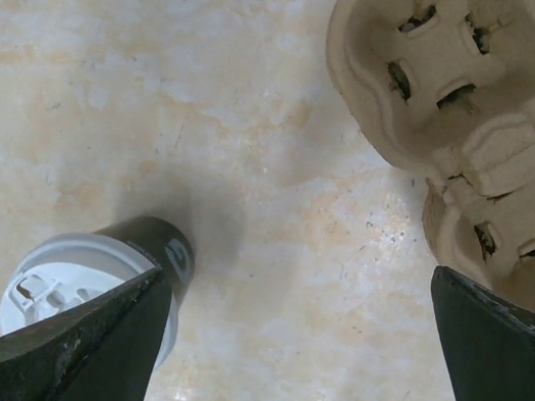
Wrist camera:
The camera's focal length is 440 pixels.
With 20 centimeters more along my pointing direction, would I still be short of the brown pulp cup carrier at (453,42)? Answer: nope
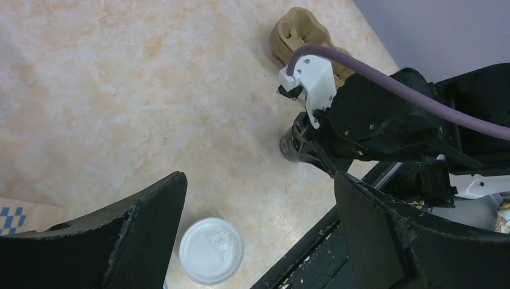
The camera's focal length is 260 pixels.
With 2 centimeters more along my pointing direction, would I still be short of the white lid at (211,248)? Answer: yep
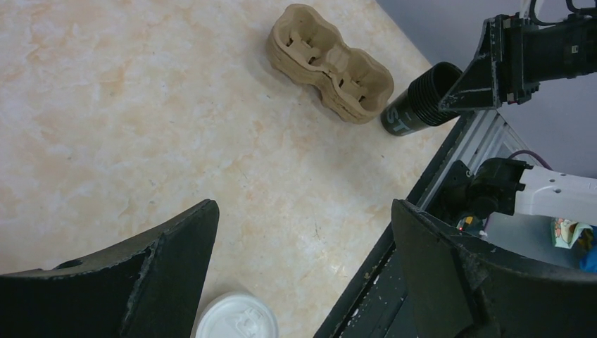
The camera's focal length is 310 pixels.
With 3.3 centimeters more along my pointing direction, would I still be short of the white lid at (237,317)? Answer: nope
